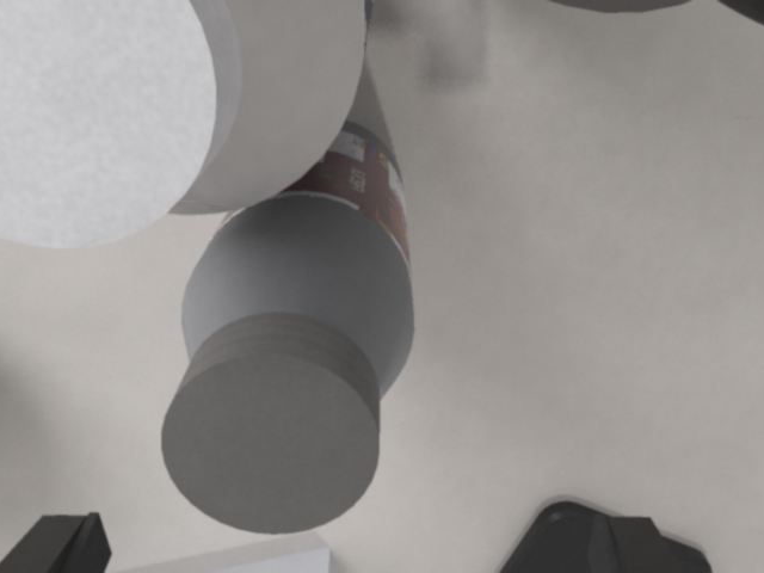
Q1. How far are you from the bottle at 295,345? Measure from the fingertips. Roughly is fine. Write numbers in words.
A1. Three centimetres.

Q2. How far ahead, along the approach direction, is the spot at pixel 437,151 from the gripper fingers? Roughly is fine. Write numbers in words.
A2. Thirteen centimetres.

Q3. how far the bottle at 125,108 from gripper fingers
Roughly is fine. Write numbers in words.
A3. Seven centimetres.

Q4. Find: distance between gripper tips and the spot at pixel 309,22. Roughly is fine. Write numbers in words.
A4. Seven centimetres.

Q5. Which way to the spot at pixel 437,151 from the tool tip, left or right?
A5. Right.

